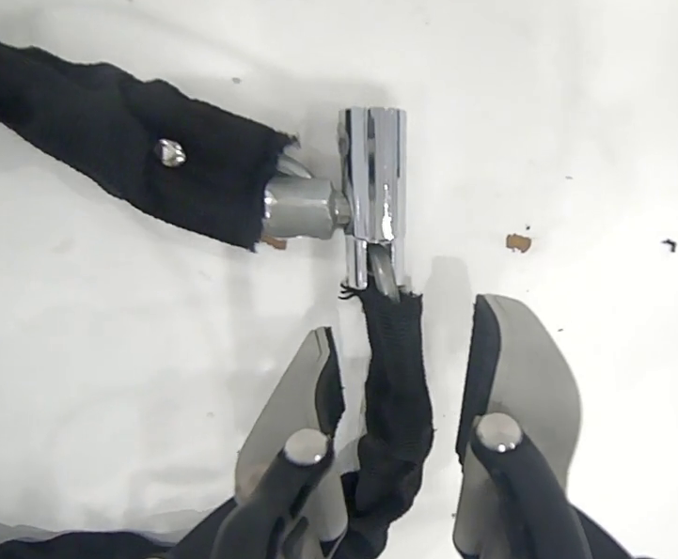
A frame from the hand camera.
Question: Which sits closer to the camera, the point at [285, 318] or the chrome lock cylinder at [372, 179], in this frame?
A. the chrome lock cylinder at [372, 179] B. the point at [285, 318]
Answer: A.

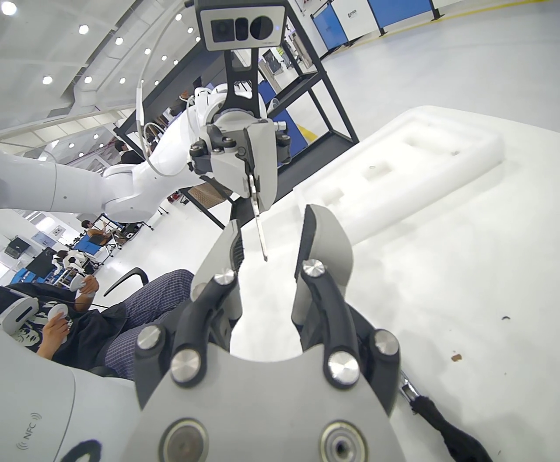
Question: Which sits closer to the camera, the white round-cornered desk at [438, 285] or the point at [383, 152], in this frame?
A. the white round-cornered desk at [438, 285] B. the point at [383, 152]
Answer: A.

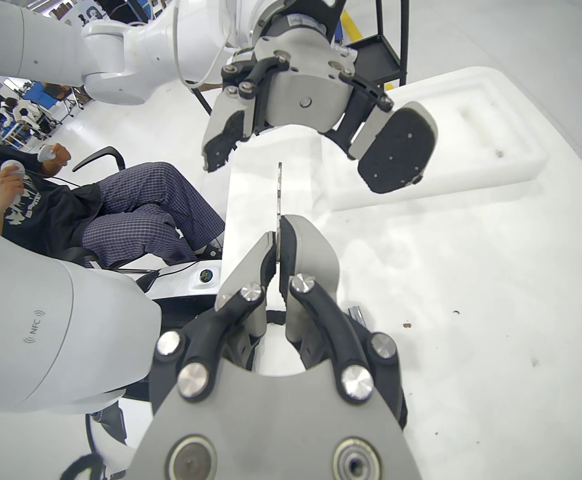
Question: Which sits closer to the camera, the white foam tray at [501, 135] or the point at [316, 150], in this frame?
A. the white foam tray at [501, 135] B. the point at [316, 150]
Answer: A.

